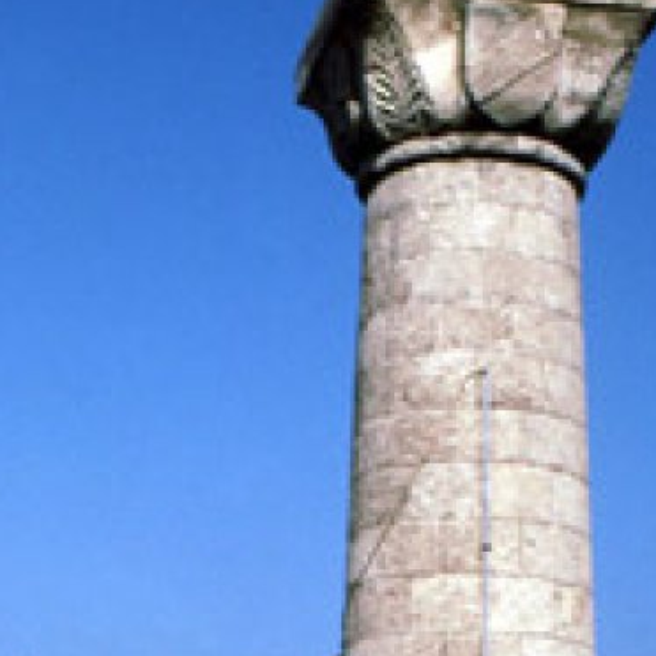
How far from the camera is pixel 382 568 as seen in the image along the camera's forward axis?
7713 millimetres

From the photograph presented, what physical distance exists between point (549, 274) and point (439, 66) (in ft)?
3.02

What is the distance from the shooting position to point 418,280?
7960 millimetres

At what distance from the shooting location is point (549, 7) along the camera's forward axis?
7974 mm

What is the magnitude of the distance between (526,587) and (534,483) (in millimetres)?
405

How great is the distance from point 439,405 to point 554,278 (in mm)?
713

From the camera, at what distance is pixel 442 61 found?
312 inches

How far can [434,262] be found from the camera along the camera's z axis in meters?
7.94

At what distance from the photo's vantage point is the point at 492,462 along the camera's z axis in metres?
7.69

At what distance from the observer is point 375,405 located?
8.00 meters

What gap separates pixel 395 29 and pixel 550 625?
2347 millimetres

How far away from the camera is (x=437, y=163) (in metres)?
8.04

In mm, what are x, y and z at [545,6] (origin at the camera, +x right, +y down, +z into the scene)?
(842, -1251, 7973)

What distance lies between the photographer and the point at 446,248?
26.0 feet

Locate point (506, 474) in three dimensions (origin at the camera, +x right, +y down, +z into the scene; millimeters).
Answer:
(668, 551, 7688)

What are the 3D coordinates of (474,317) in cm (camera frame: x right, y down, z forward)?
(56, -4, 787)

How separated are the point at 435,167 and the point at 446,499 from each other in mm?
1329

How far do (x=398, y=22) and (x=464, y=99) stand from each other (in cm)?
39
